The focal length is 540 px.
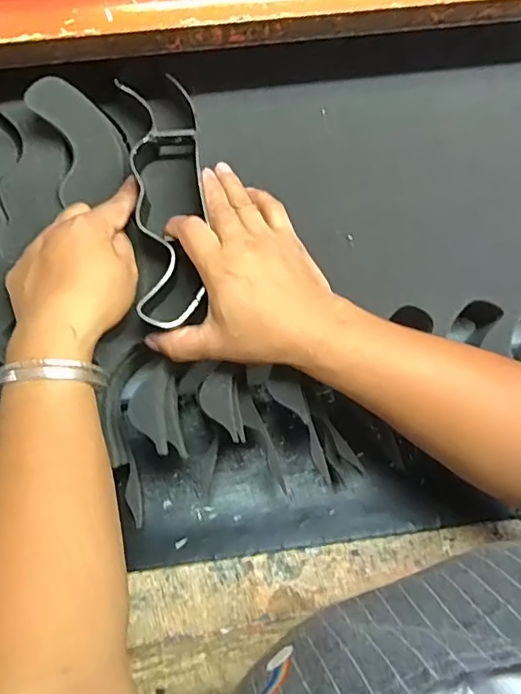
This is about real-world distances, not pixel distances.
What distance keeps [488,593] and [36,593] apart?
0.227m

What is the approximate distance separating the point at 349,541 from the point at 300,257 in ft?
0.782

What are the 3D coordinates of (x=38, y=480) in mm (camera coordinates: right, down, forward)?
(-120, 73, 293)

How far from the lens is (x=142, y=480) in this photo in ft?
1.531

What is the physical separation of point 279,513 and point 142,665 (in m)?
0.153

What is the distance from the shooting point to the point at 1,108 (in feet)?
1.370

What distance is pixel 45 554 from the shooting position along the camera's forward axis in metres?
0.284

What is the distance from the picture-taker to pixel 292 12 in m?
0.375

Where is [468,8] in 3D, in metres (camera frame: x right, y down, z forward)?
(0.150, -0.245, 0.390)

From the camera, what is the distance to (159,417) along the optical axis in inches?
15.63

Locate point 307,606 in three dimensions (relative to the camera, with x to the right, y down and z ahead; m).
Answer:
(0.038, 0.211, 0.438)

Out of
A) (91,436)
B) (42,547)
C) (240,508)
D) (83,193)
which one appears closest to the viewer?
(42,547)

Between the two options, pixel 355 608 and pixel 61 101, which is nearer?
pixel 355 608

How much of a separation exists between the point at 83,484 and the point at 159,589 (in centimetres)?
17.3

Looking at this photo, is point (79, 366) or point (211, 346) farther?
point (211, 346)

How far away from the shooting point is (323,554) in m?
0.449

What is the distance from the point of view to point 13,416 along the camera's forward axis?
0.310 metres

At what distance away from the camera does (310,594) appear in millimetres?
440

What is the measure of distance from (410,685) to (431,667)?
0.035 feet

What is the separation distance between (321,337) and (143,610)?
0.869ft

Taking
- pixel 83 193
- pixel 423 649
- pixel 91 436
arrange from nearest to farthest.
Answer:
pixel 423 649 → pixel 91 436 → pixel 83 193

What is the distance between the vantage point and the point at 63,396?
31.5 cm

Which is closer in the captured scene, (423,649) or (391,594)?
(423,649)
